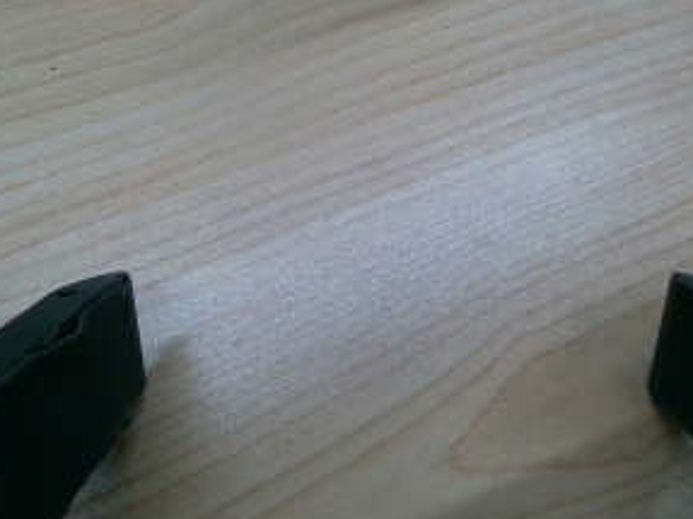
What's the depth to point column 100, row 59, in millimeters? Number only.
133

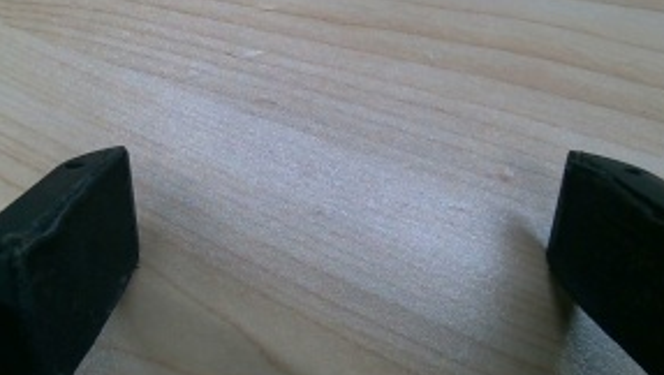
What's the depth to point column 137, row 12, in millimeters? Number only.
123

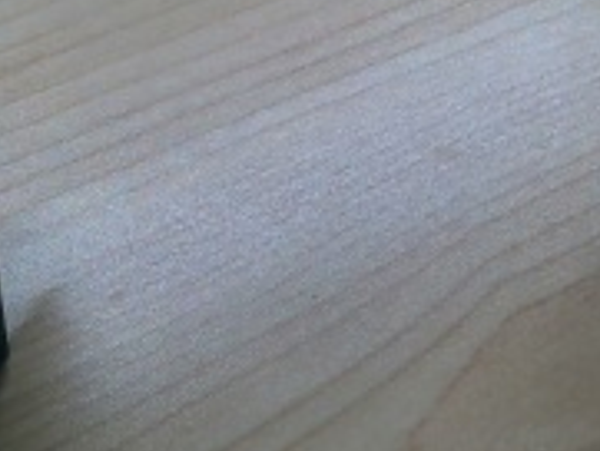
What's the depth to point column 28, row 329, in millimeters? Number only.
99

